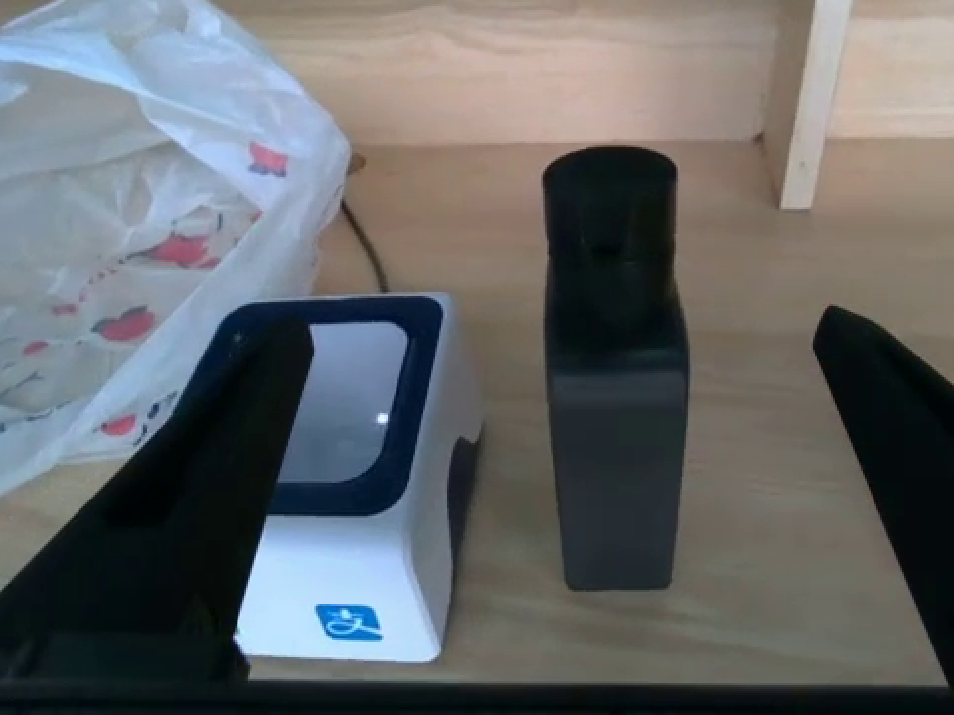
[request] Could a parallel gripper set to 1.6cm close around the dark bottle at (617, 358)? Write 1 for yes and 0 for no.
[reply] 0
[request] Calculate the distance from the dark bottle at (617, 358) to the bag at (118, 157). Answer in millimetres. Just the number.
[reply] 457
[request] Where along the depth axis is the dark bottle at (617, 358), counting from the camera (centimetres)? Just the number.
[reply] 15.5
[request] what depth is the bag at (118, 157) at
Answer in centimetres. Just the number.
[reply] 46.1
